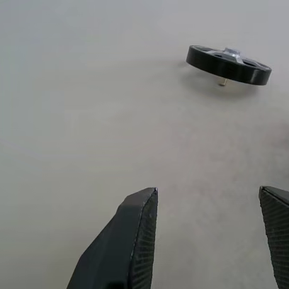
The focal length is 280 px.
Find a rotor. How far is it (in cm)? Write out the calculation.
Pixel: (228, 64)
Endpoints: (187, 54), (267, 80)
Size in the image = √((267 − 187)² + (80 − 54)²) = 84 px
True size ≈ 7.7 cm
Depth = focal length × true size ÷ size in the image = 280 × 7.7 ÷ 84 = 25.7 cm
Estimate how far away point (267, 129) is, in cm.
23.7
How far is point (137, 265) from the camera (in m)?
0.066
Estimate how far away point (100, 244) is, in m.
0.068
